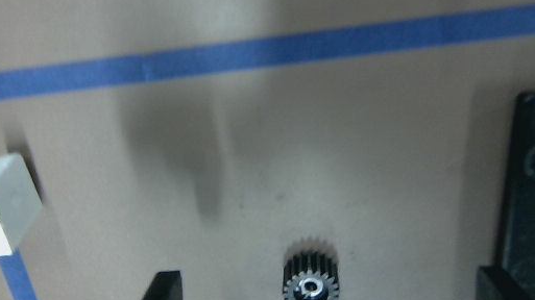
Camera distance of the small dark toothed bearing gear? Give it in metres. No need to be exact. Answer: approximately 0.18 m
